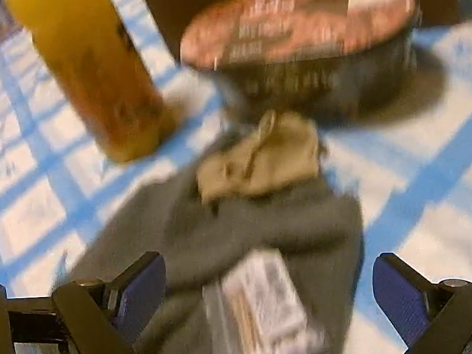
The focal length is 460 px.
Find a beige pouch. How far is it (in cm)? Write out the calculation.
Location: (264, 163)
Edges: (195, 179), (318, 135)
Size in pixels = sqrt((318 - 195)^2 + (179 - 135)^2) = 131 px
True size ≈ 10.2 cm
Distance = focal length * true size / size in pixels = 460 * 10.2 / 131 = 35.8 cm
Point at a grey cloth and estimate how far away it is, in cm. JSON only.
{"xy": [270, 224], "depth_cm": 30.6}
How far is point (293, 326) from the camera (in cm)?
23.3
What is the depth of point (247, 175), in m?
0.34
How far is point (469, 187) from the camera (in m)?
0.30
